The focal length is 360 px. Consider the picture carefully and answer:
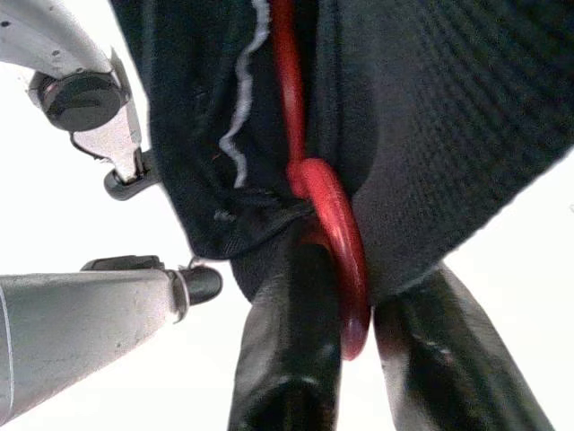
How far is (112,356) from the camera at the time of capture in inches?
9.15

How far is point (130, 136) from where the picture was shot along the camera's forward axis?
19.19 inches

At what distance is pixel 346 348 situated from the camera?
73 mm

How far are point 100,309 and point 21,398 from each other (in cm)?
6.7

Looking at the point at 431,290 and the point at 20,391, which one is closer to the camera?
the point at 431,290

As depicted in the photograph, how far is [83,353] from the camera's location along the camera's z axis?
207mm

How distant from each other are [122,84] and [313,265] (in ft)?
1.313

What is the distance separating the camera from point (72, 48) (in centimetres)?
32.0

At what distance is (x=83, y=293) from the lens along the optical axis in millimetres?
220

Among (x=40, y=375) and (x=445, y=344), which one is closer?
(x=445, y=344)

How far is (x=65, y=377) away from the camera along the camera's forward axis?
0.629 ft

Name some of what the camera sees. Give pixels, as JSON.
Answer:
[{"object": "red hanger", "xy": [333, 211]}]

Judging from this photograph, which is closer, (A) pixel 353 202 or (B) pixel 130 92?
(A) pixel 353 202

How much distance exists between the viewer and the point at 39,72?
1.072 feet

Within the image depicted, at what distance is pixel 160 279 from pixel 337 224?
30.1 cm

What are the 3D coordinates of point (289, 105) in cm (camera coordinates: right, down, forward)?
(0.1, -2.8, 9.6)

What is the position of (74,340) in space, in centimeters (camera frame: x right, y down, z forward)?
(-11.8, 7.2, 20.1)
